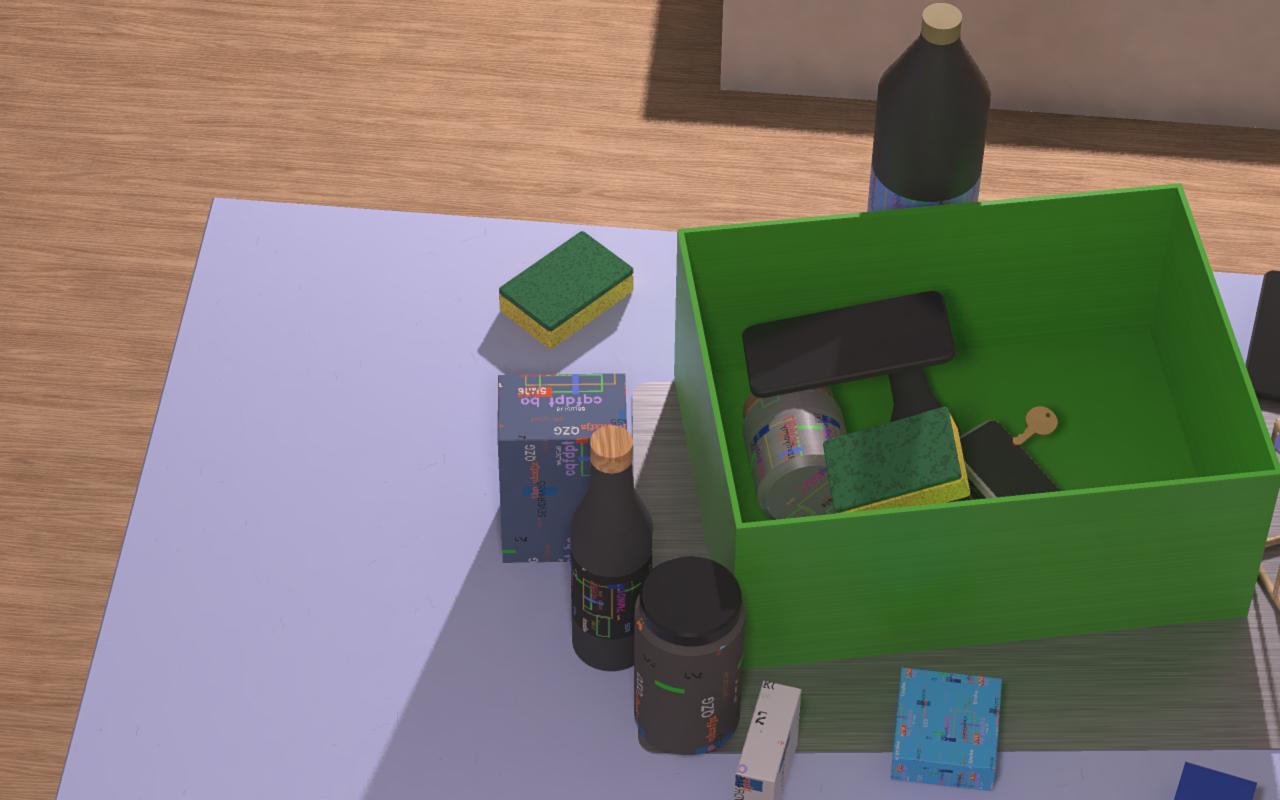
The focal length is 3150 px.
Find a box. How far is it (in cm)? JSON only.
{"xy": [769, 744], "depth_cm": 224.0}
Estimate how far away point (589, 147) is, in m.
4.06
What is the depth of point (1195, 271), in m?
2.44
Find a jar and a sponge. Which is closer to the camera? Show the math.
Jar: at (688, 655), depth ≈ 222.0 cm
Sponge: at (566, 289), depth ≈ 259.2 cm
Compare the depths: 222.0 < 259.2
Closer to the camera: jar
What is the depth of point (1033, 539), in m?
2.30
